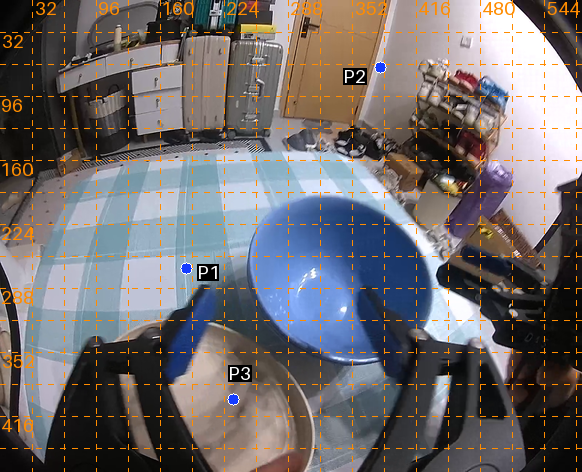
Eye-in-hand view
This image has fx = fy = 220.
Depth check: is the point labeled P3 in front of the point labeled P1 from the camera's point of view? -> Yes.
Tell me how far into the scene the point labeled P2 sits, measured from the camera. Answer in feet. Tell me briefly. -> That's 7.6 ft.
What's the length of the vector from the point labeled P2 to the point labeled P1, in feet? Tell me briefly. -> Straight line: 11.1 ft.
